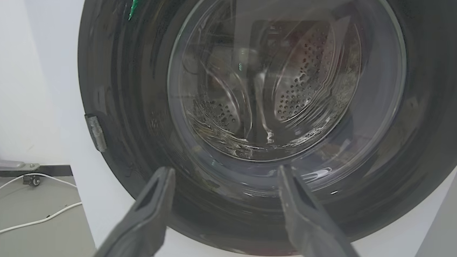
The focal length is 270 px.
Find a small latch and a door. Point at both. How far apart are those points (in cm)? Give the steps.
Small latch: pixel (96, 132), depth ≈ 32.5 cm
Door: pixel (449, 78), depth ≈ 30.4 cm
Offset across the image ≈ 42.9 cm
Depth offset = 32.5 − 30.4 = 2.1 cm
Total distance = √(offset across the image² + depth offset²) = √(42.9² + 2.1²) = 43.0 cm
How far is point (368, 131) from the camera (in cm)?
39.3
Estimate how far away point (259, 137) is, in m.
0.43
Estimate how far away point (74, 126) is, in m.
0.36
